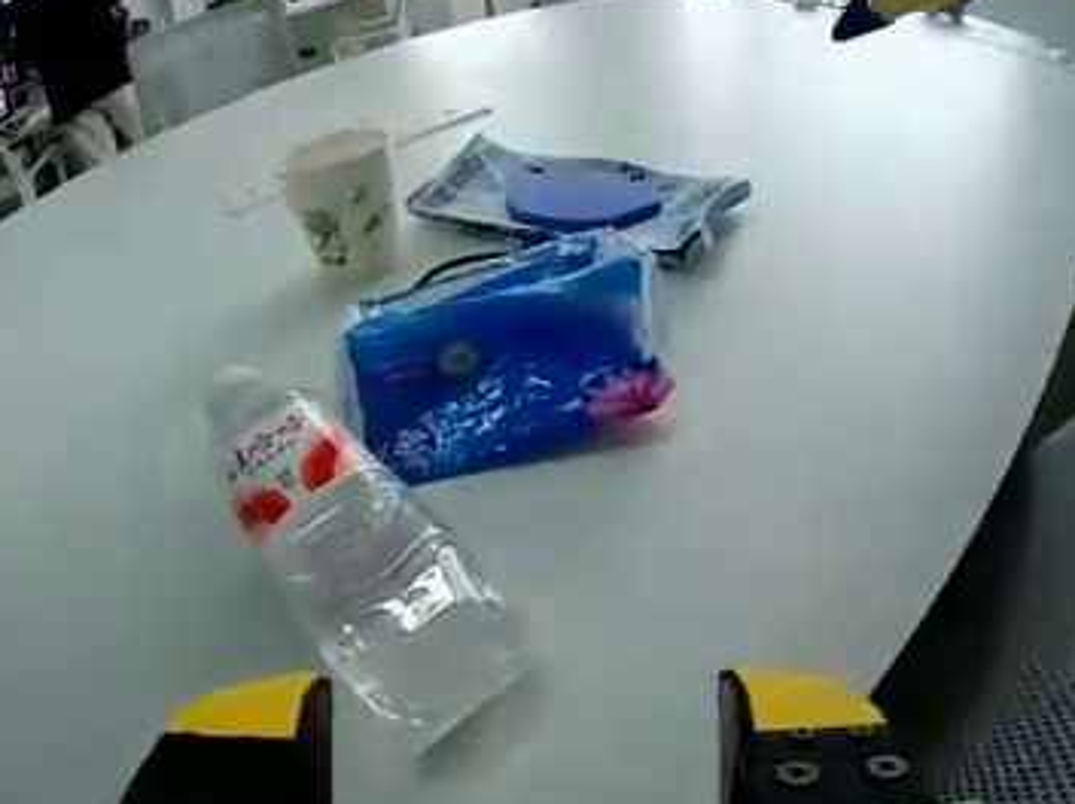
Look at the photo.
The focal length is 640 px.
The camera sees the blue packet at column 494, row 363 at a depth of 27 centimeters.
The estimated width of the blue packet at column 494, row 363 is 13 centimeters.
Measured from the camera, the paper cup is 35 centimeters away.
